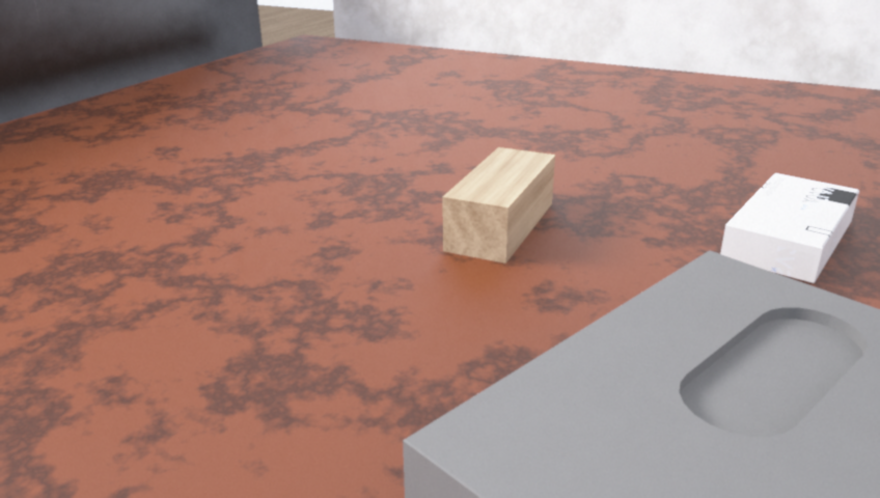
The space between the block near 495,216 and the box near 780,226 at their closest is 10 cm.
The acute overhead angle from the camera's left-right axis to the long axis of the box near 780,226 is 53°.
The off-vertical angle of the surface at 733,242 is 0°.
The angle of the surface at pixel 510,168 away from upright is 90°.
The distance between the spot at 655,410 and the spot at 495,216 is 16 cm.
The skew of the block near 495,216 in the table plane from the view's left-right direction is 66°.
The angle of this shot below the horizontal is 26°.
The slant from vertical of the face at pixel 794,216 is 90°.
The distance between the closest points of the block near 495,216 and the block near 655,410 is 9 cm.
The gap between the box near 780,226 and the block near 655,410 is 5 cm.
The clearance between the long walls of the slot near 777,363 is 4 cm.
